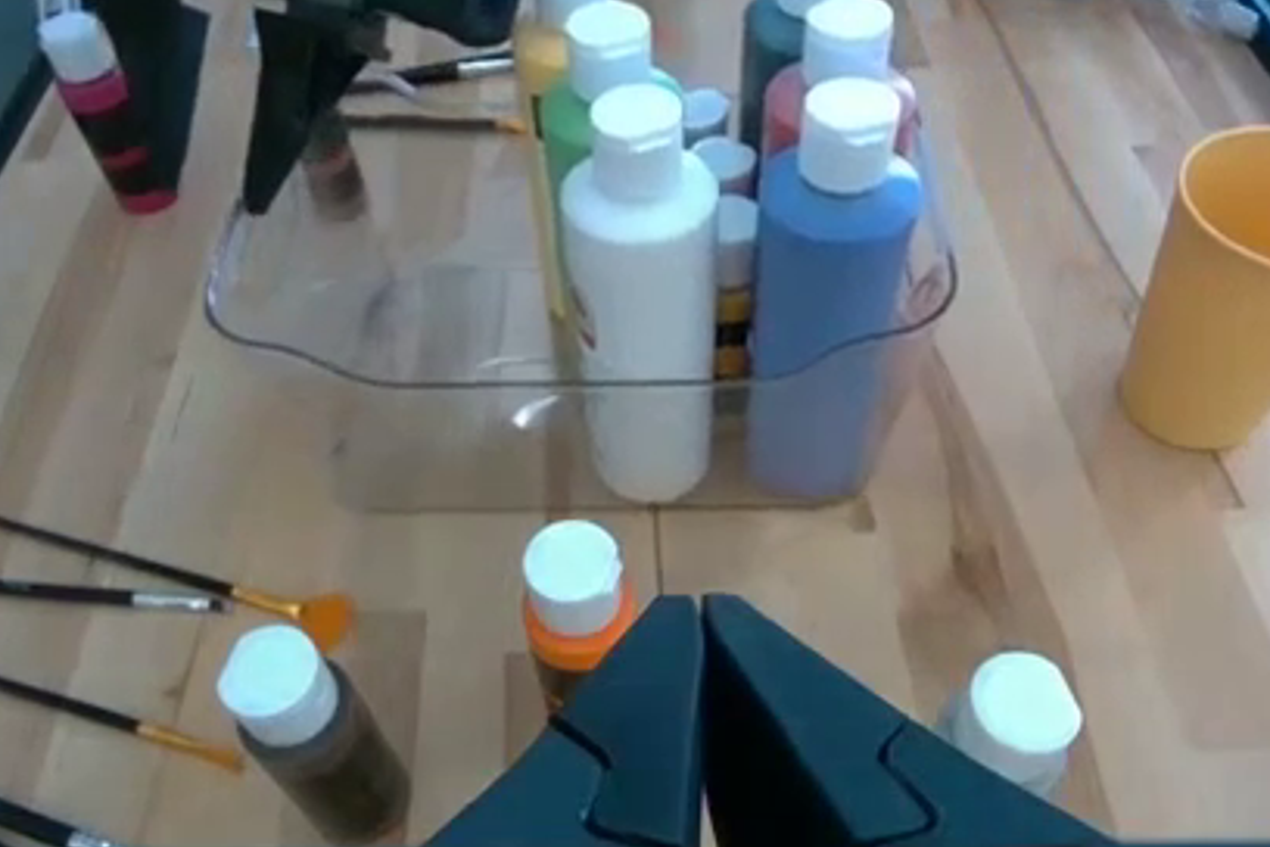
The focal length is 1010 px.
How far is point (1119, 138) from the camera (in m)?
0.533
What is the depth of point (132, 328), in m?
0.487
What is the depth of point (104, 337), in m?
0.485
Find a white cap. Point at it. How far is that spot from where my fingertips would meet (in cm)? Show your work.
Where the fingertips would meet: at (720, 648), depth: about 10.9 cm
White cap: at (275, 683), depth: about 26.1 cm
Forward = object depth - fingertip depth = 26.1 - 10.9 = 15.2 cm
Right of the fingertips: about -10.1 cm
Down from the fingertips: about 3.5 cm
Distance = sqrt(forward^2 + right^2 + down^2) = sqrt(15.2^2 + (-10.1)^2 + 3.5^2) = 18.6 cm
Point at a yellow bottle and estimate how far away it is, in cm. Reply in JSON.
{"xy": [546, 60], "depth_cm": 33.3}
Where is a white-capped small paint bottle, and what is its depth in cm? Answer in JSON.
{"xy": [1010, 720], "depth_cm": 24.4}
